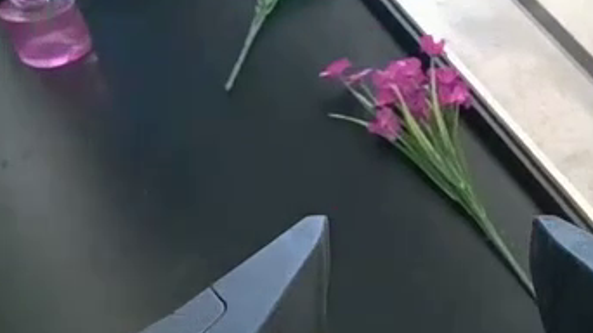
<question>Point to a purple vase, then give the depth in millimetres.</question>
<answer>[47, 23], 597 mm</answer>
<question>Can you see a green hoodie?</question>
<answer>no</answer>
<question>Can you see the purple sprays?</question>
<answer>yes</answer>
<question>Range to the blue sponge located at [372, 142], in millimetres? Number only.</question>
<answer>not visible</answer>
